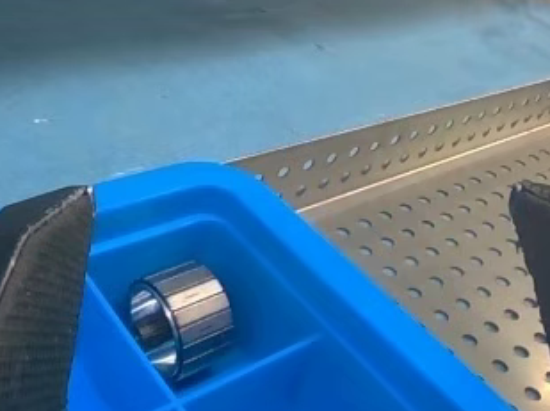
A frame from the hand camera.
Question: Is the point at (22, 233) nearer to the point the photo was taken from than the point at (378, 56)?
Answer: Yep

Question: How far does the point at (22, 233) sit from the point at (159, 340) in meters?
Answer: 0.140

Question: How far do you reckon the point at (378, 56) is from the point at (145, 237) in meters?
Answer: 0.315

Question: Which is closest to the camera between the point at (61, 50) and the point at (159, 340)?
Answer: point at (159, 340)

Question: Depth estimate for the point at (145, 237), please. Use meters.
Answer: 0.220

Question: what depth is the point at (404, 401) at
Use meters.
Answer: 0.192

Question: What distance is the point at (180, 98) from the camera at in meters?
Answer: 0.379

